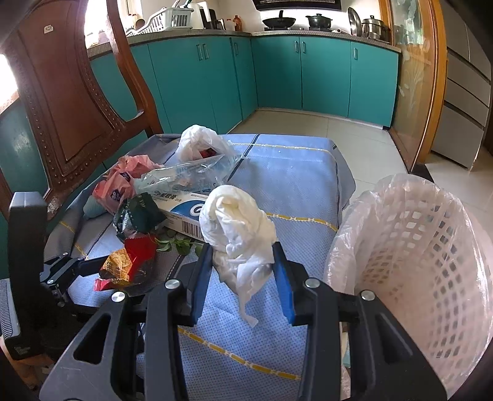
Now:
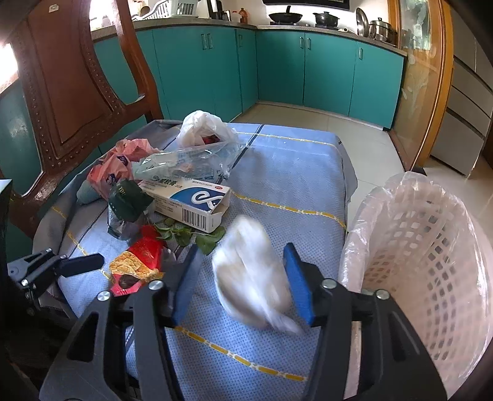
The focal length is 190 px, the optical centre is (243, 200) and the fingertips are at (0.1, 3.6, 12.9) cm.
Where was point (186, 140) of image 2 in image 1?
[185, 154]
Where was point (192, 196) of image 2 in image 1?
[190, 208]
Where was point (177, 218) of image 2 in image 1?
[177, 230]
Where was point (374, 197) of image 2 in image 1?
[363, 201]
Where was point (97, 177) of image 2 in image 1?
[102, 193]
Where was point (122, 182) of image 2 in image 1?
[131, 197]
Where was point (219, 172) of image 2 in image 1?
[215, 185]
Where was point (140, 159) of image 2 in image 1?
[142, 175]
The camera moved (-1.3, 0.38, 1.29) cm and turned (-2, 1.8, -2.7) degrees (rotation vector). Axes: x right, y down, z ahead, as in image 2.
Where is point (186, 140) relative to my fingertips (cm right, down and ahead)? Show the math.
Match in image 1: (185, 154)
Lens distortion: small
Corrected for the turn = (185, 154) rotated by (2, -1.8, 2.7) degrees = (180, 144)
Disparity in x = 180 - 186 = -6 px, too small to triangulate
Depth by eye ~ 27.3 cm
Right of the camera ~ -8.7 cm
Down from the camera ~ -9.2 cm
Offset = (right, down, depth) - fingertips = (-8.7, -9.2, 27.3) - (0.1, 3.6, 12.9) = (-8.8, -12.8, 14.4) cm
If I closed now, would that point be between the fingertips? no
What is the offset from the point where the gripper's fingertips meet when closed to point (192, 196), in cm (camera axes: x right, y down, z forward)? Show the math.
Match in image 1: (190, 208)
Lens distortion: small
Corrected for the turn = (190, 208) rotated by (2, -1.8, 2.7) degrees = (183, 199)
Disparity in x = 183 - 192 = -9 px, too small to triangulate
Depth by eye ~ 19.6 cm
Right of the camera ~ -5.5 cm
Down from the camera ~ -0.4 cm
Offset = (right, down, depth) - fingertips = (-5.5, -0.4, 19.6) - (0.1, 3.6, 12.9) = (-5.6, -4.0, 6.7) cm
If I closed now, would that point be between the fingertips? no
